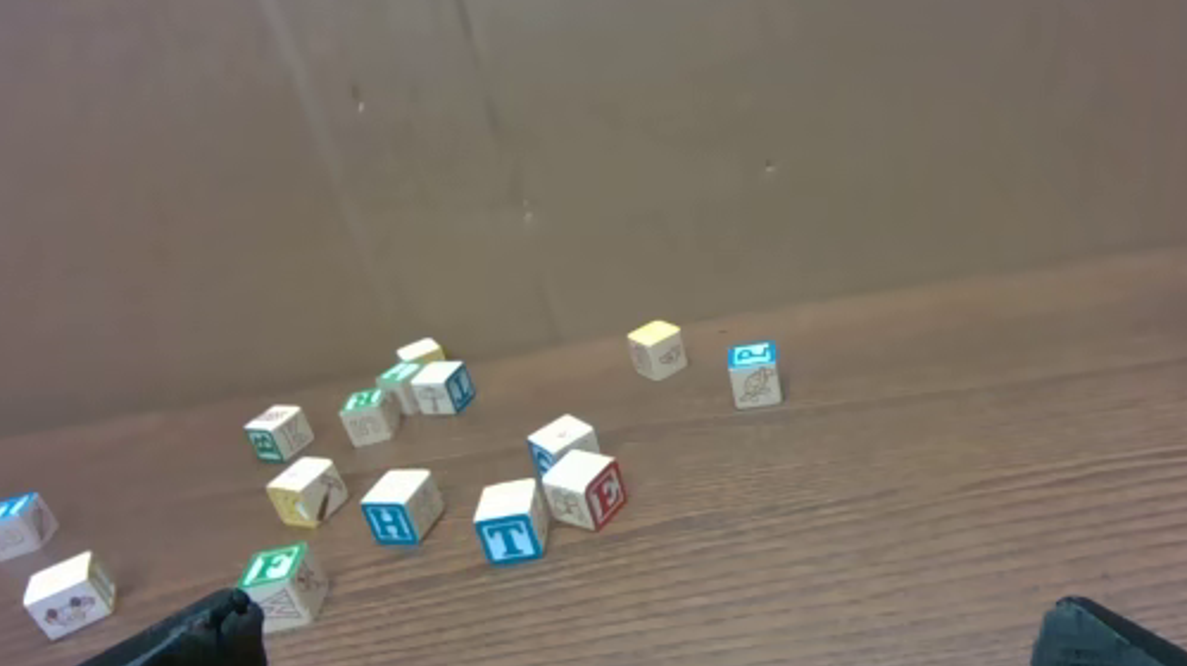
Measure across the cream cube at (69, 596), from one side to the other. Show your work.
Actual span ≈ 3.6 cm
Edges: (55, 566), (83, 624)
Apparent span = √((83 − 55)² + (624 − 566)²) = 64 px
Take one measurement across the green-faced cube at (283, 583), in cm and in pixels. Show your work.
Actual span ≈ 4.4 cm
Edges: (265, 551), (306, 623)
Apparent span = √((306 − 265)² + (623 − 551)²) = 83 px
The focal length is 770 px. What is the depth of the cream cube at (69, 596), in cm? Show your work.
Depth = focal length × actual span / apparent span = 770 × 3.6 / 64 = 43.3 cm
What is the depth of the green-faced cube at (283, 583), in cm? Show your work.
Depth = focal length × actual span / apparent span = 770 × 4.4 / 83 = 40.8 cm
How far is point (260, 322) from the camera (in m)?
0.68
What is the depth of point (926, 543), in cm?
35.7
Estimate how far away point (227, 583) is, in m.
0.44
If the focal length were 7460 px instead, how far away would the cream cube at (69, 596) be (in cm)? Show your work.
Depth = focal length × actual span / apparent span = 7460 × 3.6 / 64 = 419.6 cm
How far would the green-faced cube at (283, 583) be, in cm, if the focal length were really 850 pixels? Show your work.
Depth = focal length × actual span / apparent span = 850 × 4.4 / 83 = 45.1 cm
